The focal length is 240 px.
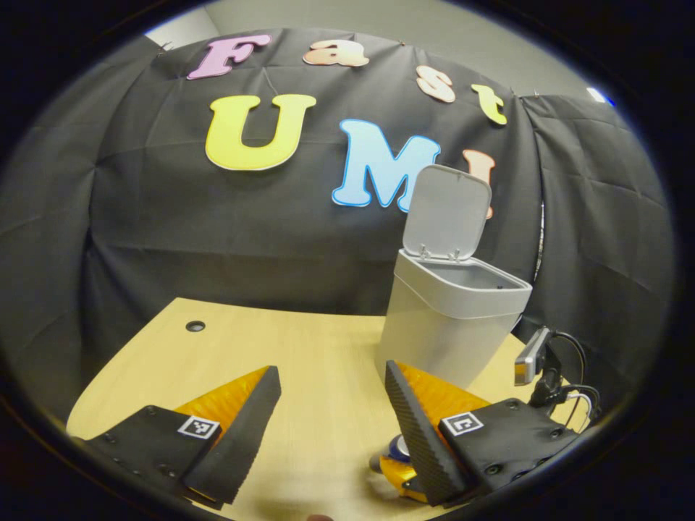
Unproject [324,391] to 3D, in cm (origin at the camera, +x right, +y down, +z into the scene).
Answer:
(-3.9, 29.3, 39.0)

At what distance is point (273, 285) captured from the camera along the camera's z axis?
698mm

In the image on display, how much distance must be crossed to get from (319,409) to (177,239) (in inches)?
26.49

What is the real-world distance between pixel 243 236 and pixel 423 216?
0.50 metres

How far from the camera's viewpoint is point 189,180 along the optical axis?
1.792 feet

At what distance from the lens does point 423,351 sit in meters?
0.33

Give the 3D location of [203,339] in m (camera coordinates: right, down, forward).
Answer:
(-0.360, 0.226, 0.473)

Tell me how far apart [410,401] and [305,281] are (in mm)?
646

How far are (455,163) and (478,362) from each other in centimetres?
69.5

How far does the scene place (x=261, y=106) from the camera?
20.72 inches

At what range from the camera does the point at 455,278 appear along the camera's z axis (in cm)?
48.1

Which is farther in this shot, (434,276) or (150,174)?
(150,174)

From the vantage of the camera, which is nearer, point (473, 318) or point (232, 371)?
point (473, 318)

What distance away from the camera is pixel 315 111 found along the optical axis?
1.838ft

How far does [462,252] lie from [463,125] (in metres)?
0.60

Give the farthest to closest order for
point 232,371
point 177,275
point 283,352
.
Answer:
point 177,275 → point 283,352 → point 232,371

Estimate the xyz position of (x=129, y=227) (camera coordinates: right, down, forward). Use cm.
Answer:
(-74.2, -14.2, 52.4)

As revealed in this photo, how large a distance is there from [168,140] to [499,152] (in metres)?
1.23

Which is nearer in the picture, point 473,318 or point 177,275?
point 473,318

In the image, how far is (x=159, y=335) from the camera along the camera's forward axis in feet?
1.40

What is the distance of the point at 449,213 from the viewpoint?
1.468 ft

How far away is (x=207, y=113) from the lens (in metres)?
0.49

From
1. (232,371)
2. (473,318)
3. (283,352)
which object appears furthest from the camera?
(283,352)
